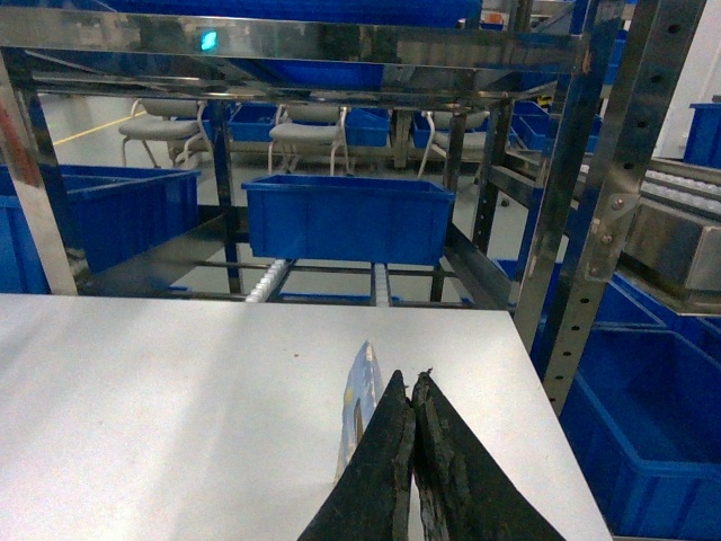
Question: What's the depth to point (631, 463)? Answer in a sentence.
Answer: Measured from the camera, point (631, 463) is 680mm away.

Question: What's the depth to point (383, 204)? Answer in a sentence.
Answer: Measured from the camera, point (383, 204) is 1004mm away.

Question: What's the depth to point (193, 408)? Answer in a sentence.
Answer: Measured from the camera, point (193, 408) is 450mm away.

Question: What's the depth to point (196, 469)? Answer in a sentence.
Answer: Measured from the camera, point (196, 469) is 386mm away.

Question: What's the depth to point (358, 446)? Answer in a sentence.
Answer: Measured from the camera, point (358, 446) is 75mm away.

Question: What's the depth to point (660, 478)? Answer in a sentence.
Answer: Measured from the camera, point (660, 478) is 667mm away.

